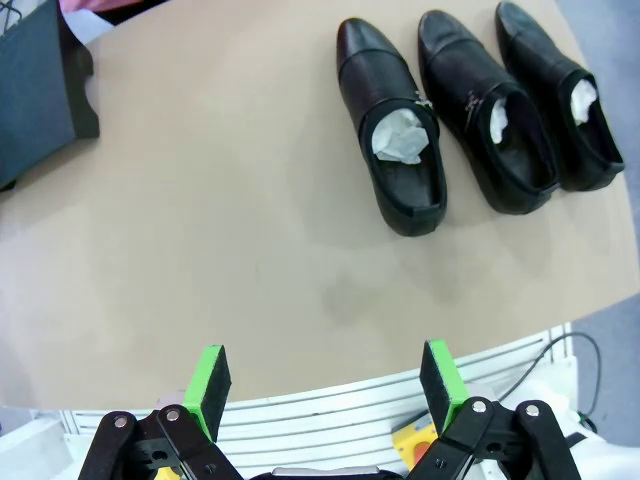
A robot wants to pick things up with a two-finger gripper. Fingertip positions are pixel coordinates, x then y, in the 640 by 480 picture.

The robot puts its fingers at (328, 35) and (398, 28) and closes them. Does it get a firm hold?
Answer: No

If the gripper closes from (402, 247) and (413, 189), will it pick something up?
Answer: Yes

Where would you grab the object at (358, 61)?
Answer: [[353, 135], [439, 118]]

